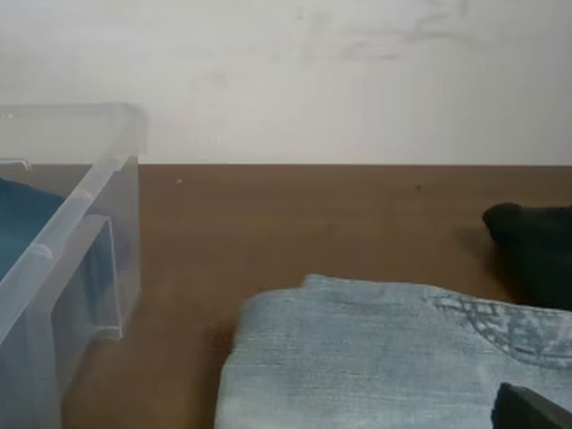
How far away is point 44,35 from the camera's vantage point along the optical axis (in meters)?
0.566

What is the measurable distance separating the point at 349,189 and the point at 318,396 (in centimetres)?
33.1

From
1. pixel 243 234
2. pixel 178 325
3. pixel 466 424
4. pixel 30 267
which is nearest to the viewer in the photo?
pixel 30 267

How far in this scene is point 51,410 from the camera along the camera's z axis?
0.271 meters

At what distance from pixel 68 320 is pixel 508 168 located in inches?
19.25

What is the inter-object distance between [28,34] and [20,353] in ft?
1.493

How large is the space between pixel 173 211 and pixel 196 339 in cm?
18.8

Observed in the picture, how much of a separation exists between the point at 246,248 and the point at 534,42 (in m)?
0.338

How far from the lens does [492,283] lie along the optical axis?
1.481 ft

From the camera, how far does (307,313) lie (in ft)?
0.987

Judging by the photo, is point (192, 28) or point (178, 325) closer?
point (178, 325)

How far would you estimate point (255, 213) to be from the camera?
0.536 m

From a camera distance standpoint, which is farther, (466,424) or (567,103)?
(567,103)

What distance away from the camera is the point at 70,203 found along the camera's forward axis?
0.853 ft

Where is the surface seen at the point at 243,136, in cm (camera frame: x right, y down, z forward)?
(-4.8, -8.5, 62.1)

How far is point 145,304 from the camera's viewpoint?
1.346ft

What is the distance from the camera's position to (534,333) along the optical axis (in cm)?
30.4

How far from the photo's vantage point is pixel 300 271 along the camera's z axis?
0.455m

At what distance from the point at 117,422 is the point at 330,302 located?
138 mm

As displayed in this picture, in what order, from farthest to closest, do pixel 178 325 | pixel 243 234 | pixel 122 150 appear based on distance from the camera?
1. pixel 243 234
2. pixel 178 325
3. pixel 122 150

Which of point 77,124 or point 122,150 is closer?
point 122,150

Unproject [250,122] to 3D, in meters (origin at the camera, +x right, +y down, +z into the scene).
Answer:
(-0.040, -0.098, 0.614)

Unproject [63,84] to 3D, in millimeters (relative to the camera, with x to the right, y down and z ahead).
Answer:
(-243, -144, 590)
